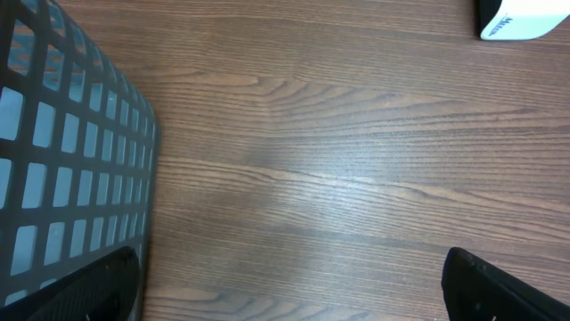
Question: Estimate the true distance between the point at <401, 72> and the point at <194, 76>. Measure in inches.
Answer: 11.0 inches

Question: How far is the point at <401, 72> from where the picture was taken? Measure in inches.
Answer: 15.4 inches

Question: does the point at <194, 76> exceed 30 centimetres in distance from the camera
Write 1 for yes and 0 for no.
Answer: 1

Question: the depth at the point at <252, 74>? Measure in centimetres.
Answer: 39.1 centimetres

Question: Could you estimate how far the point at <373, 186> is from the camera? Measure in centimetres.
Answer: 36.9 centimetres

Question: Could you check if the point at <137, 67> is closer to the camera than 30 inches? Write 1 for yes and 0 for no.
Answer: 1

